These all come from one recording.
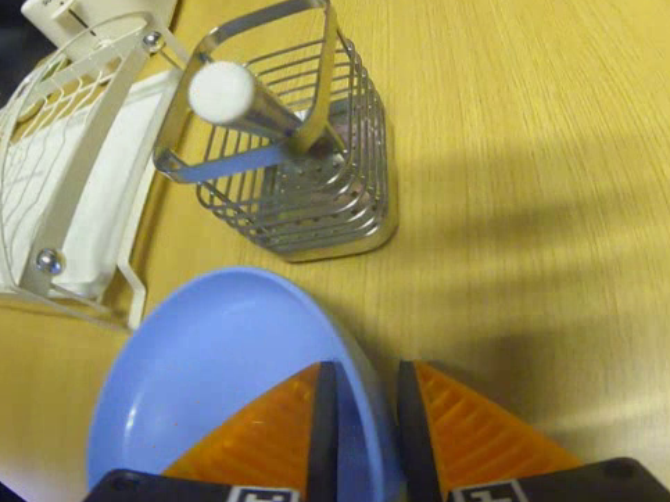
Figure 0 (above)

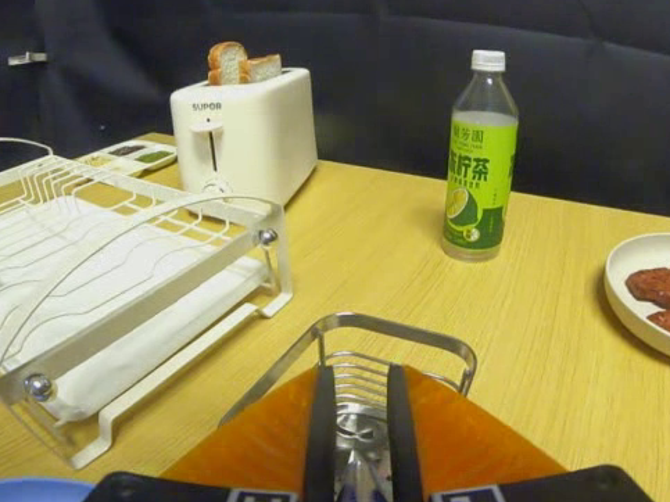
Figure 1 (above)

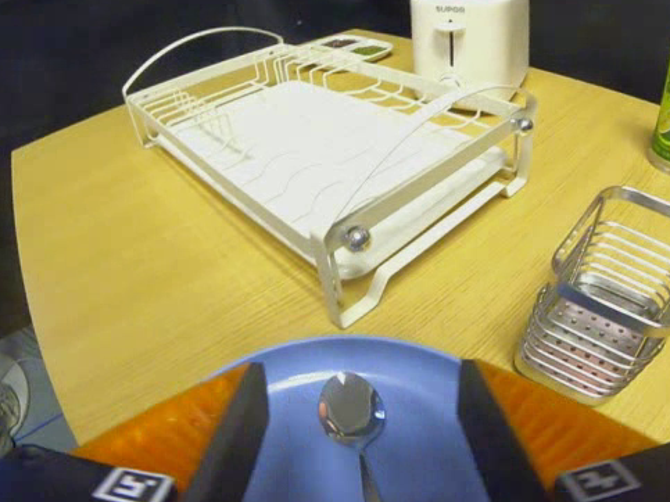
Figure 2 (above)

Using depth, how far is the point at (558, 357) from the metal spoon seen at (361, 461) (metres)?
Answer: approximately 0.120 meters
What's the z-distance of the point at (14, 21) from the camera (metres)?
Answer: approximately 0.674 meters
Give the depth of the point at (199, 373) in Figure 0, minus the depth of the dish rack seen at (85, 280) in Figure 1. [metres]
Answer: -0.167 meters
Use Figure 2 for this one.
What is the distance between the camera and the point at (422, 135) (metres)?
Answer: approximately 0.472 meters
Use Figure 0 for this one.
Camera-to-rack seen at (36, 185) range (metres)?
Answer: approximately 0.415 meters
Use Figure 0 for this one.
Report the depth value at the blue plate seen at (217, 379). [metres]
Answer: approximately 0.210 meters
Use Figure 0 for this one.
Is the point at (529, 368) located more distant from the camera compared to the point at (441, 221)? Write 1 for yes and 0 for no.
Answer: 0
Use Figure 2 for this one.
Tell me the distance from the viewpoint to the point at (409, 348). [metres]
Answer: approximately 0.236 meters
